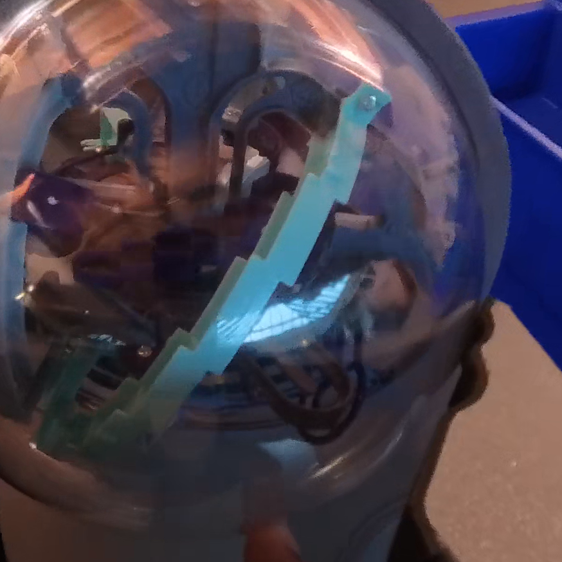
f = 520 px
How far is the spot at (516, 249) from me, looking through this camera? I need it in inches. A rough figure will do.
9

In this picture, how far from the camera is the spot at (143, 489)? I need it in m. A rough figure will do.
0.10

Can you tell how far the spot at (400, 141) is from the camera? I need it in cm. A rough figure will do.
12

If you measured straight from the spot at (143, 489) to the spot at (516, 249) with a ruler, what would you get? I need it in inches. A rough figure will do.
7

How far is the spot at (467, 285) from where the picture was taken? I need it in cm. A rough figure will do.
12

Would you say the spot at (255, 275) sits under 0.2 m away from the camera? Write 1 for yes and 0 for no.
1

